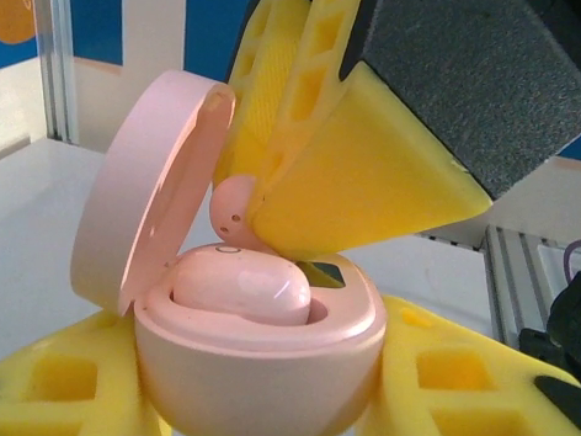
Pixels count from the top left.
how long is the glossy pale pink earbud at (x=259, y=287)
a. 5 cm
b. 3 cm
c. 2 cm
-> c
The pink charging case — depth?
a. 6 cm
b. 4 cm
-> a
